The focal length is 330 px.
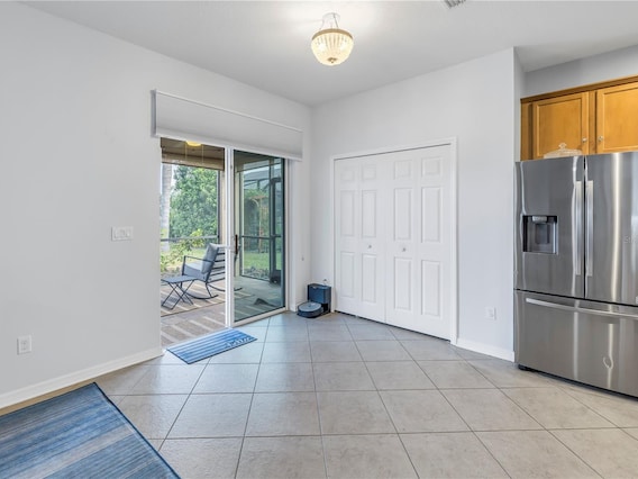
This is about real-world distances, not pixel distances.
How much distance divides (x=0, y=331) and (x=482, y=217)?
4079 mm

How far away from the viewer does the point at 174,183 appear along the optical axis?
343 cm

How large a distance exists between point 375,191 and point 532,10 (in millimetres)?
2132

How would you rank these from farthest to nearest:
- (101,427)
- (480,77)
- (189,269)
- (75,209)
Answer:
(189,269), (480,77), (75,209), (101,427)

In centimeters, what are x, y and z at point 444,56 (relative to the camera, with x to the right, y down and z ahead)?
(120, -176, 324)

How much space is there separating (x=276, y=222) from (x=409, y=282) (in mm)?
1894

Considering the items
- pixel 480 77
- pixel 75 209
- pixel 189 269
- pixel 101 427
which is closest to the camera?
pixel 101 427

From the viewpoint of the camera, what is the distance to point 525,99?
11.1ft

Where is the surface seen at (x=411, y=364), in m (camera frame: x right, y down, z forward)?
(0.84, 1.14, 3.05)

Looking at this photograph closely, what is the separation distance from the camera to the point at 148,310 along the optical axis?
306cm

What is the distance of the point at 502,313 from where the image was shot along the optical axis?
3.21 m

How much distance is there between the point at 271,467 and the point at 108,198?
242cm

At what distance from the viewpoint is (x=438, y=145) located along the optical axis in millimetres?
3587

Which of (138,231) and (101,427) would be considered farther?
(138,231)

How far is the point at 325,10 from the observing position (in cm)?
243

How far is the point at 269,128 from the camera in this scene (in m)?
4.10

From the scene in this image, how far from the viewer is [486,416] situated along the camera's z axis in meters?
2.27

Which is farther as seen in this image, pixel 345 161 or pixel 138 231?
pixel 345 161

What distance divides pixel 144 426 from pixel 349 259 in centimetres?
297

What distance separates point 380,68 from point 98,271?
3317mm

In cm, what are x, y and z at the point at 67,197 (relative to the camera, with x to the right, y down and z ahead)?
(-199, -33, 253)

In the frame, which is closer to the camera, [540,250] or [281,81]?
[540,250]

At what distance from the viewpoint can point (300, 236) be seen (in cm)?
465
